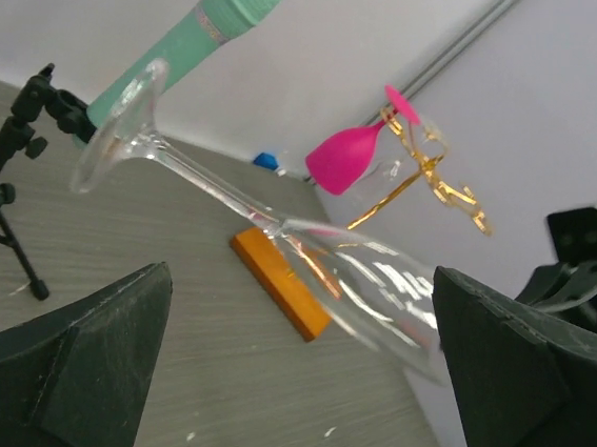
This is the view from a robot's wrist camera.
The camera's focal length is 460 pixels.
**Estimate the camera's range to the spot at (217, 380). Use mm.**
About 580 millimetres.

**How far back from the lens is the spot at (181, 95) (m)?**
About 0.794 metres.

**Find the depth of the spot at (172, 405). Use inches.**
About 20.3 inches.

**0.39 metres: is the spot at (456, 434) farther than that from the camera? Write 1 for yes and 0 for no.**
1

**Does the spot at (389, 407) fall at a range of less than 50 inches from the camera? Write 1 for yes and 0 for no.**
1

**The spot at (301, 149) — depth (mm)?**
About 1060 millimetres.

